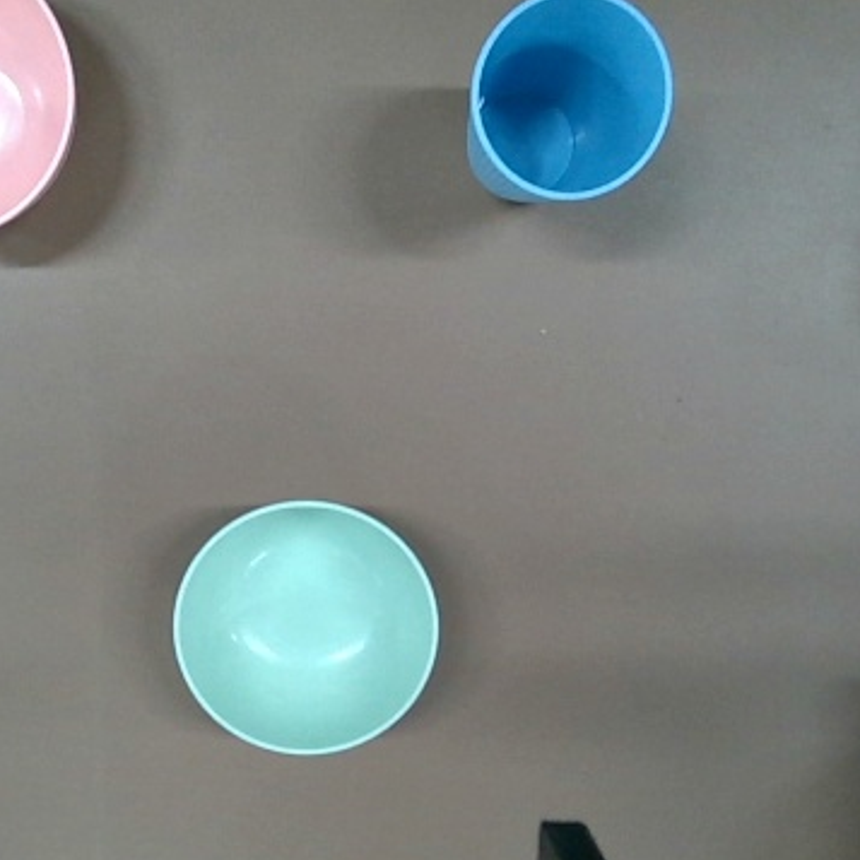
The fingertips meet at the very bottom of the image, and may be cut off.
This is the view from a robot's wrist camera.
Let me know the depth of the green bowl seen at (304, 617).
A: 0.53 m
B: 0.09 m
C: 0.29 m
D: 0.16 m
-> A: 0.53 m
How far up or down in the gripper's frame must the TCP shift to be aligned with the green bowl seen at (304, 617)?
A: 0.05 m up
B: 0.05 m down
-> B: 0.05 m down
